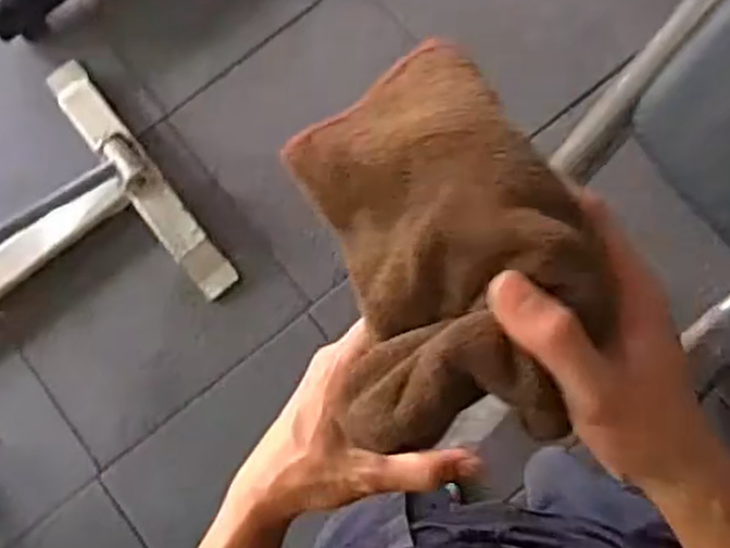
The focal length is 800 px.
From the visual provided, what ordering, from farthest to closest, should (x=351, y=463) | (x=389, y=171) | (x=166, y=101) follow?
(x=166, y=101), (x=351, y=463), (x=389, y=171)

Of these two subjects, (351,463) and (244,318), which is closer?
(351,463)

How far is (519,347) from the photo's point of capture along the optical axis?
1.030 feet

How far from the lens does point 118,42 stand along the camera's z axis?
1.67 meters

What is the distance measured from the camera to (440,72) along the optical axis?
35.4 cm

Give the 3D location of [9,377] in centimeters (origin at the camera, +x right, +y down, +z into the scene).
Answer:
(-66.3, 19.2, 149.1)

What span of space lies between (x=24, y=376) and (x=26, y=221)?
29.2cm

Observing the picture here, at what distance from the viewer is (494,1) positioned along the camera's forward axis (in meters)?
1.61

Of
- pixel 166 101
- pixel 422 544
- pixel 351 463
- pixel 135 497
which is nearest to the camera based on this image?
pixel 351 463

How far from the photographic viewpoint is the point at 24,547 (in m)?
1.50

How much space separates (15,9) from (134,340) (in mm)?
675

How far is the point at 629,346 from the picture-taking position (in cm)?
32.8

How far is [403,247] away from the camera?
355mm

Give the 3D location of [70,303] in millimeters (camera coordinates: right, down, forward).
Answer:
(-560, 56, 1517)

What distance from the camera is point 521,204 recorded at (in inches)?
12.40

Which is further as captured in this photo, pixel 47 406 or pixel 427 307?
pixel 47 406

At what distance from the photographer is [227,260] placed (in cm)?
149.3

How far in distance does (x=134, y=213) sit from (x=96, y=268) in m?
0.13

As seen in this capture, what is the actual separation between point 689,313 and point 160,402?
95.1 centimetres

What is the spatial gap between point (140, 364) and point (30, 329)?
0.738 ft

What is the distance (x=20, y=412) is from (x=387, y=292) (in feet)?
4.34

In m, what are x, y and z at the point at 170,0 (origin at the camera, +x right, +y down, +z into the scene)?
(-0.419, -0.588, 1.719)

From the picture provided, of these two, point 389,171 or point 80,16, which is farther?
point 80,16
